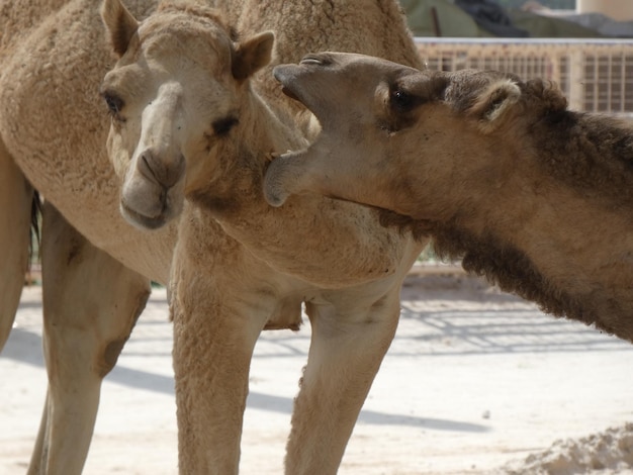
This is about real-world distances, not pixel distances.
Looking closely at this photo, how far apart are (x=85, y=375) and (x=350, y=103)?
4.97 m

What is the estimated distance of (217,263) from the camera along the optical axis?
7969 mm

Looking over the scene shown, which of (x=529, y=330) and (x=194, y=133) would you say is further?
(x=529, y=330)

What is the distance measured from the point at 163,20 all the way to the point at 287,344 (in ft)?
37.7

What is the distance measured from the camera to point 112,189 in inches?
379

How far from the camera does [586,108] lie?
75.5ft

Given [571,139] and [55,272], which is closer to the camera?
[571,139]

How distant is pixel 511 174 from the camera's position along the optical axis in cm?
632

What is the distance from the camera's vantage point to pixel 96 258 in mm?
11469

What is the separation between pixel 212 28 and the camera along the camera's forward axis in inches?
279

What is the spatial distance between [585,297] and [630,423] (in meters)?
6.33

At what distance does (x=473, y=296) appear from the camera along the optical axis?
2164cm

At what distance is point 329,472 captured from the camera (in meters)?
8.75

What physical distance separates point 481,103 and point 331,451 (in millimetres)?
2659

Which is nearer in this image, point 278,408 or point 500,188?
point 500,188

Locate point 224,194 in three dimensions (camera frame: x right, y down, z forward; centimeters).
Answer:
(-25, -12, 722)

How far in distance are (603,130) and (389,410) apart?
9059 millimetres

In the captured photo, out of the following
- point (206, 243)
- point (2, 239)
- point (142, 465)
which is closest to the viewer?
point (206, 243)

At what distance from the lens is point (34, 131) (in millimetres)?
10172

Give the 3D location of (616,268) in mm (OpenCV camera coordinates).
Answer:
(687, 71, 6109)

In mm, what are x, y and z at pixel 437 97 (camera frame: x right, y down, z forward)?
(295, -342, 6504)

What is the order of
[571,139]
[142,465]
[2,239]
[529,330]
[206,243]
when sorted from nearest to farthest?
[571,139], [206,243], [2,239], [142,465], [529,330]

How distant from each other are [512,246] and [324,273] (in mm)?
1249
